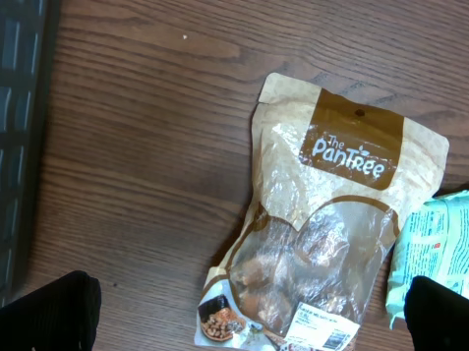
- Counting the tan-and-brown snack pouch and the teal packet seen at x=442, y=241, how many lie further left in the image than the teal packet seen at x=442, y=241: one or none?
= one
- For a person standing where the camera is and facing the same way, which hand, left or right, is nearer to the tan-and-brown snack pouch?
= right
